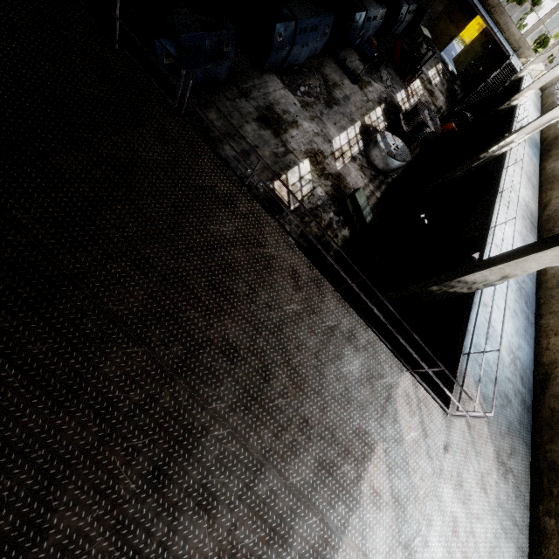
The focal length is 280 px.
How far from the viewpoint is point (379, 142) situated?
13469mm

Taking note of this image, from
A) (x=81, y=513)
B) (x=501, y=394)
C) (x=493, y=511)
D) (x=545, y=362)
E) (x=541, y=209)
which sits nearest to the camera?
(x=81, y=513)

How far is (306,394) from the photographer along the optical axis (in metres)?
3.62

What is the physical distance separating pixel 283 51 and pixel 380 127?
7.01 meters

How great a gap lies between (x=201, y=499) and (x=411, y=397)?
346 cm

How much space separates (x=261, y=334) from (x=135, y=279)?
1.60 meters

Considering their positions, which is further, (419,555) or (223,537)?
(419,555)

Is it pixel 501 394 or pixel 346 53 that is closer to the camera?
pixel 501 394

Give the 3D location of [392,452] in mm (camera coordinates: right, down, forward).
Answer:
(1619, 2481, 4000)

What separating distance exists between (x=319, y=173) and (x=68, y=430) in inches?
459

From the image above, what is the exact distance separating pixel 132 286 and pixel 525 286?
34.9 feet

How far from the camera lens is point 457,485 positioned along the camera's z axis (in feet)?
14.5

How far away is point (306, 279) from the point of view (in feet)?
13.9

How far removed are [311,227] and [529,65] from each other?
91.6 feet

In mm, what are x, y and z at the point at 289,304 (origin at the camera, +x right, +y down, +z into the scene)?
(142, 352, 3947)

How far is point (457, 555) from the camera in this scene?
3979 mm

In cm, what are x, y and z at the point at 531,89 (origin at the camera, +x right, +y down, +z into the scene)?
(1537, -1159, 1705)

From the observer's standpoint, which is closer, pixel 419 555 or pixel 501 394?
pixel 419 555

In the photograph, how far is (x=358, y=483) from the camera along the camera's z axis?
358cm

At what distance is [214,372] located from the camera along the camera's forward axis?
313 cm

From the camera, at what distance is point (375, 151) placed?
1373 centimetres

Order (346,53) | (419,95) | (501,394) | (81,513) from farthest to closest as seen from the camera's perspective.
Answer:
(419,95)
(346,53)
(501,394)
(81,513)

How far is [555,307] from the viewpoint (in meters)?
7.91
